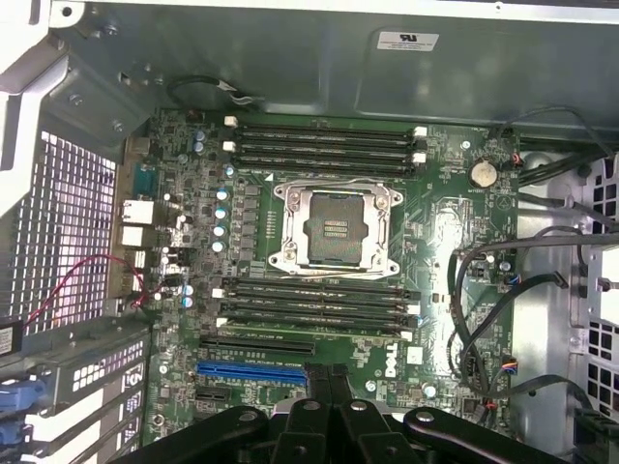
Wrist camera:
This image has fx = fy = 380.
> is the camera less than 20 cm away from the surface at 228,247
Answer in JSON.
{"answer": false}
